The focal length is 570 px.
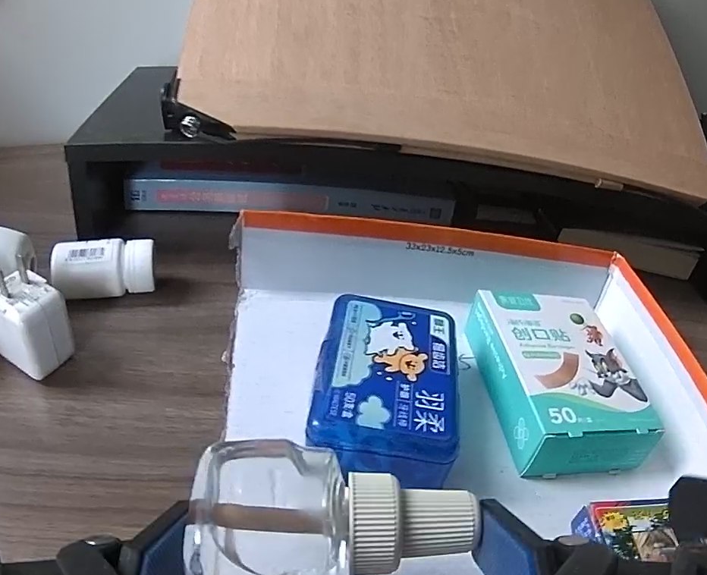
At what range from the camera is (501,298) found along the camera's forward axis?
0.283 metres

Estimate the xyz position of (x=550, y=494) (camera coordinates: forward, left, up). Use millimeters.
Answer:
(222, -86, -86)

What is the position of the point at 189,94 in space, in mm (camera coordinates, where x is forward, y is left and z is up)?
(283, 86, 106)

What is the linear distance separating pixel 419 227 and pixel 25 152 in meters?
0.374

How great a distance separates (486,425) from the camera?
250 mm

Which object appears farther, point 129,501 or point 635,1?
point 635,1

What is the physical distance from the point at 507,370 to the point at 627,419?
59mm

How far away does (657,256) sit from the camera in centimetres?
39.9

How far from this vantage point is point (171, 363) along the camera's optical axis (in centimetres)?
25.8

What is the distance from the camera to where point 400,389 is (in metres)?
0.217

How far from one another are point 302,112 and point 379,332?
127mm

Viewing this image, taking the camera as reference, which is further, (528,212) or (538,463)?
(528,212)

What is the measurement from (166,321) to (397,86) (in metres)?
0.189

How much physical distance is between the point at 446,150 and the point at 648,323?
0.477ft

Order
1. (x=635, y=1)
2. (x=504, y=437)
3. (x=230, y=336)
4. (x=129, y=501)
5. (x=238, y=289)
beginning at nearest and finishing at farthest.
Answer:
(x=129, y=501)
(x=504, y=437)
(x=230, y=336)
(x=238, y=289)
(x=635, y=1)

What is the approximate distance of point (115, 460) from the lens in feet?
0.681

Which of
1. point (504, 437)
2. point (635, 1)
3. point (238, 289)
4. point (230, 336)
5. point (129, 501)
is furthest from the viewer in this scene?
point (635, 1)

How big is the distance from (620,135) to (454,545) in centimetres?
32.4

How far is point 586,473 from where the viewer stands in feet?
0.769

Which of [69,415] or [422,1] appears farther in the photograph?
[422,1]

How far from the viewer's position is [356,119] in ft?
0.963

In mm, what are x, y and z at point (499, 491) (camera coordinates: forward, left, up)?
(221, -62, -84)

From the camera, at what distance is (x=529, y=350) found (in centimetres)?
25.0
